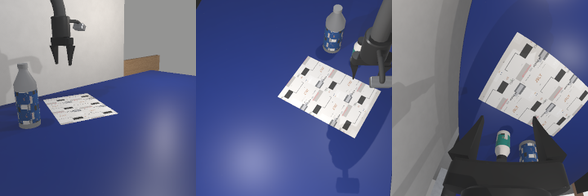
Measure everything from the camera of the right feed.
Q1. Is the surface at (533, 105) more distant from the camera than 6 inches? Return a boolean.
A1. True

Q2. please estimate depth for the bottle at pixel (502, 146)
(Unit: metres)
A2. Approximately 0.319 metres.

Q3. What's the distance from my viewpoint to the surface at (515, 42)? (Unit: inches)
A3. Depth: 9.8 inches.

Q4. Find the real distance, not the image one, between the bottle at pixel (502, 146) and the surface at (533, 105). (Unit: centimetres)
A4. Estimated: 14.8 centimetres.

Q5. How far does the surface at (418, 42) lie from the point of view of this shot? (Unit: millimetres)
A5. It's 407 millimetres away.

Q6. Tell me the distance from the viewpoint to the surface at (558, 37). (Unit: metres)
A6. Estimated at 0.222 metres.

